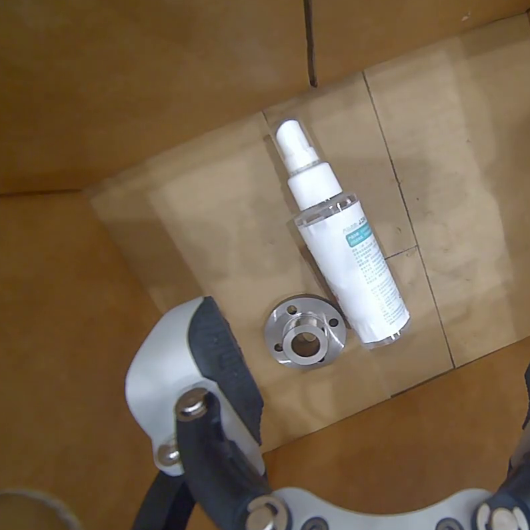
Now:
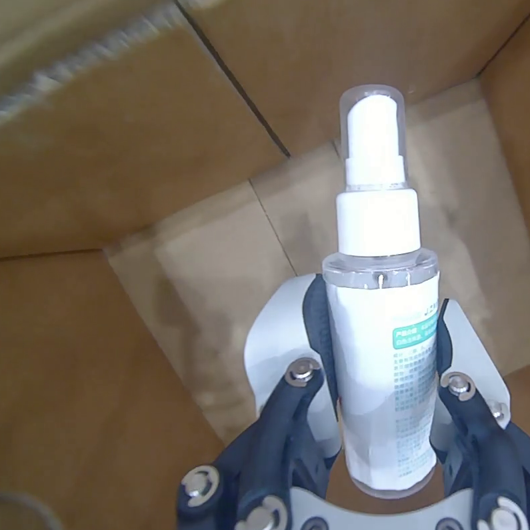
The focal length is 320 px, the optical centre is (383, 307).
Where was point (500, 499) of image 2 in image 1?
on the gripper
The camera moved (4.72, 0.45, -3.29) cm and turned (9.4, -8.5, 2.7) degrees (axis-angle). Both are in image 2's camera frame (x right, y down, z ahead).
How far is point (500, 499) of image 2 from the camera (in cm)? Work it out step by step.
Same point in image 1: it moves with the camera, so can't triangulate
Depth ≈ 6.1 cm
